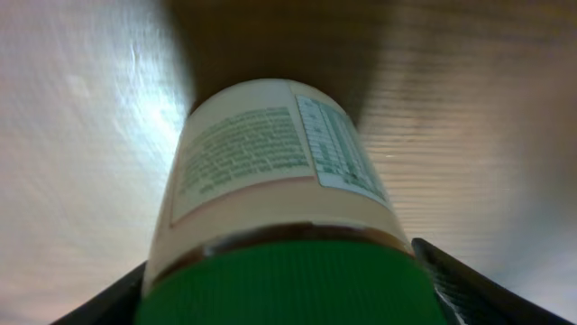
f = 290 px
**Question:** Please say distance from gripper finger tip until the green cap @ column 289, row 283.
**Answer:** Right now, the green cap @ column 289, row 283 is 5 cm from the gripper tips.

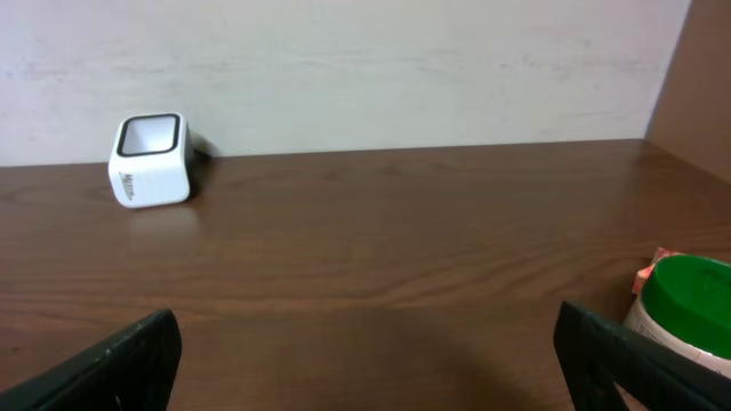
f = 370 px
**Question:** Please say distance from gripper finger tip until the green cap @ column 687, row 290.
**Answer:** Right now, the green cap @ column 687, row 290 is 24 cm from the gripper tips.

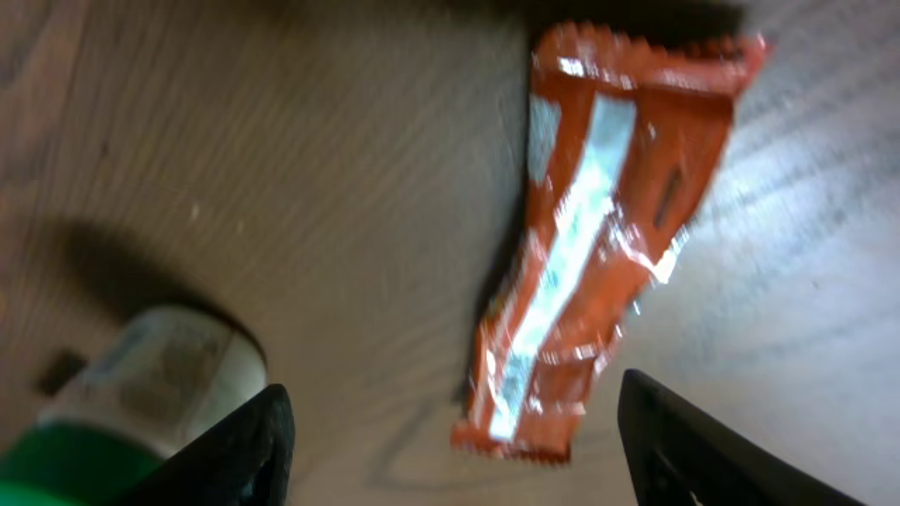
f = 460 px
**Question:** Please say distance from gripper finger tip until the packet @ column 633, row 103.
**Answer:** Right now, the packet @ column 633, row 103 is 8 cm from the gripper tips.

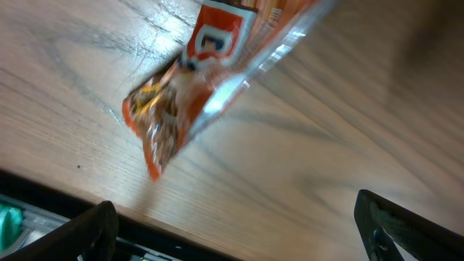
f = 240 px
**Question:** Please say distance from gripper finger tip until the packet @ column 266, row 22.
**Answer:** Right now, the packet @ column 266, row 22 is 9 cm from the gripper tips.

